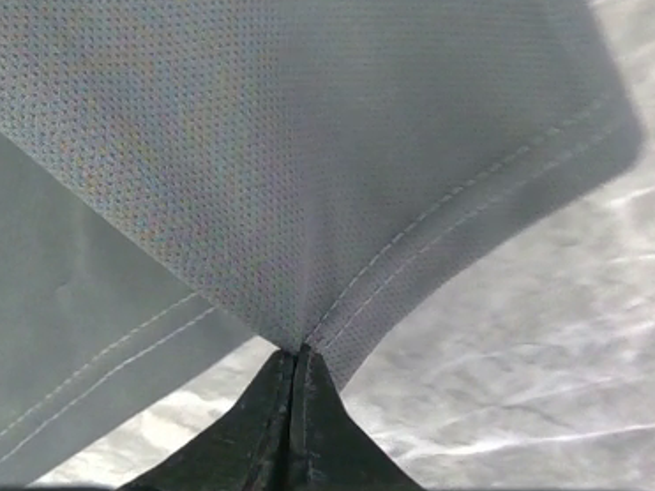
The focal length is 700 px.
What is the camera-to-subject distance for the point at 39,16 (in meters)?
0.13

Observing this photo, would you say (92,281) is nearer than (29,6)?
No

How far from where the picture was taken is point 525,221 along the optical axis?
0.18 m

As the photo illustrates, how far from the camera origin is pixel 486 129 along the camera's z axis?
6.54 inches

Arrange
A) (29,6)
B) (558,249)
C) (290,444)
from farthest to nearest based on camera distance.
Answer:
(558,249)
(29,6)
(290,444)

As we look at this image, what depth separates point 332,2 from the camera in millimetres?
143

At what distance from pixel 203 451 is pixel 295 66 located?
0.284 feet

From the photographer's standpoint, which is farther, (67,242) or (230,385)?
(230,385)

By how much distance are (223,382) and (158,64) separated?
9.4 centimetres

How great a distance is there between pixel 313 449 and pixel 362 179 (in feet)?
0.27

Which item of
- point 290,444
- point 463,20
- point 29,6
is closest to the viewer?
point 290,444

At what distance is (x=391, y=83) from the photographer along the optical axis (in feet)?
0.51

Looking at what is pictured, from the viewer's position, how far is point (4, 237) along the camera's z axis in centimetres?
15.8

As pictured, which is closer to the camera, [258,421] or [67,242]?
[258,421]

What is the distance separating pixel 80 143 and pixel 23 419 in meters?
0.09

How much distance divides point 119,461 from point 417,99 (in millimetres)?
135

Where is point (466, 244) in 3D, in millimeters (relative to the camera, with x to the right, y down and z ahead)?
(35, 0, 175)

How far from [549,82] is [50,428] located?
6.27 inches

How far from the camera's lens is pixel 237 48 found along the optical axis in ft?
0.46

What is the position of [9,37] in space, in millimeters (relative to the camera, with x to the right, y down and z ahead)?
(-57, -37, 126)

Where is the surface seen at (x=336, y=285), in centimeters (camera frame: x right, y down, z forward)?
(0.2, 0.9, 15.7)

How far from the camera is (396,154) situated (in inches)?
6.41

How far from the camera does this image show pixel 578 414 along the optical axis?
0.23m
